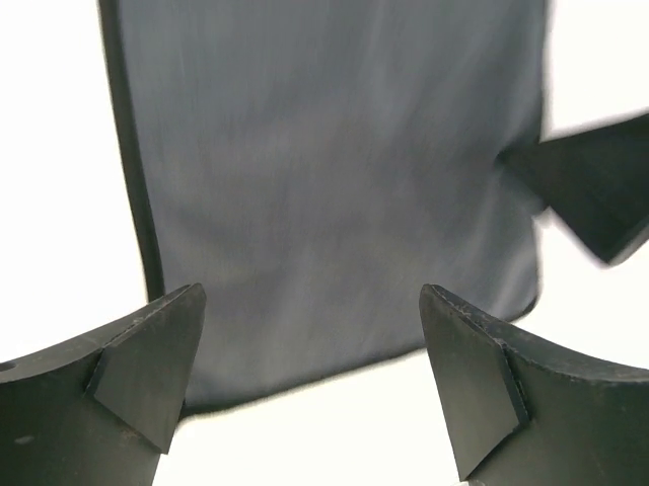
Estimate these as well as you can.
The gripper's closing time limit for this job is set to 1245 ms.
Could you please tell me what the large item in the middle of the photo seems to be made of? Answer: It seems to be made of a soft, flexible material such as fabric.
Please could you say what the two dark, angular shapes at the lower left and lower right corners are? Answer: They appear to be the fingers of the gripper that the camera is mounted on.
I need the approach-axis distance from the fingertips to the towel at [325, 172]. Give it in inches. A rough figure will do. Spell it out. Answer: Four inches.
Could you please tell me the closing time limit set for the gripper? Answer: 1245 ms
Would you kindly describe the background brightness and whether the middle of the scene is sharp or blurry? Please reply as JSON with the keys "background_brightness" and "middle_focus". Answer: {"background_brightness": "very bright", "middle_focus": "blurry"}
